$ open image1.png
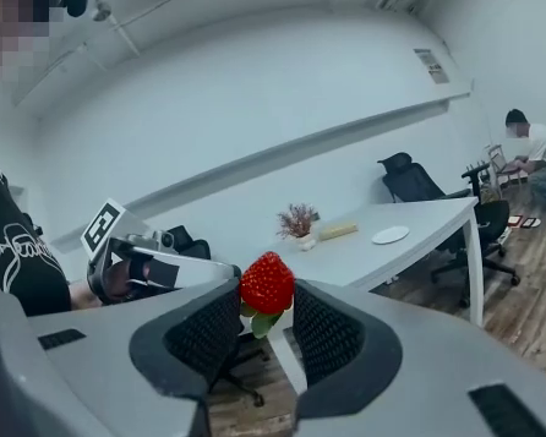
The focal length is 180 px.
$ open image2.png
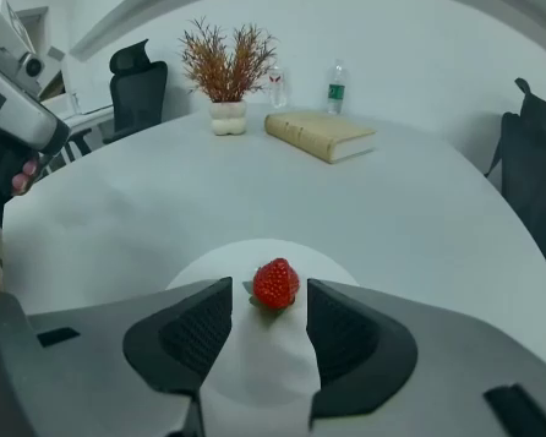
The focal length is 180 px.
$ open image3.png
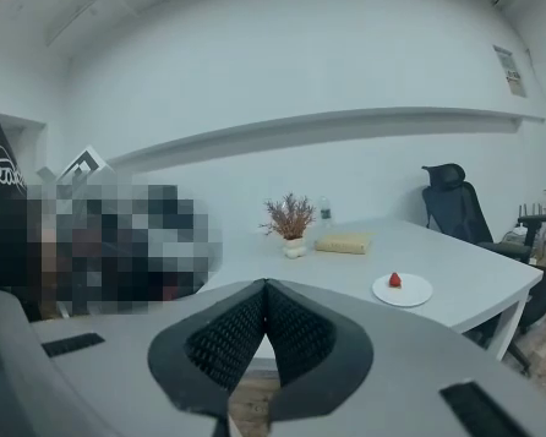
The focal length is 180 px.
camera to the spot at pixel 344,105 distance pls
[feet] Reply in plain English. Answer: The range from the camera to the spot at pixel 344,105 is 3.1 ft.
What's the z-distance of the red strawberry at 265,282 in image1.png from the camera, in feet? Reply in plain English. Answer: From where the picture was taken, the red strawberry at 265,282 in image1.png is about 0.4 ft away.
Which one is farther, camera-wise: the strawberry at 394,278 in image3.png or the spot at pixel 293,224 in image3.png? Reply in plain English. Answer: Between the strawberry at 394,278 in image3.png and the spot at pixel 293,224 in image3.png, the greater distance from the camera belongs to the spot at pixel 293,224 in image3.png.
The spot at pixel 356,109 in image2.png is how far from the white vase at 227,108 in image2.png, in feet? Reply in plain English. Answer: The distance of the white vase at 227,108 in image2.png from the spot at pixel 356,109 in image2.png is about 1.9 ft.
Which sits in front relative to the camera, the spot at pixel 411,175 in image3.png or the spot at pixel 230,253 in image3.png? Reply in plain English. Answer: Out of the spot at pixel 411,175 in image3.png and the spot at pixel 230,253 in image3.png, closest to the camera is the spot at pixel 230,253 in image3.png.
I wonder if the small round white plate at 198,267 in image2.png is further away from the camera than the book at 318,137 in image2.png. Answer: No.
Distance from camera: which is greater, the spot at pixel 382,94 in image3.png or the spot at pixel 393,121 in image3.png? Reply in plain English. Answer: As for the spot at pixel 382,94 in image3.png and the spot at pixel 393,121 in image3.png, the farther away is the spot at pixel 393,121 in image3.png.
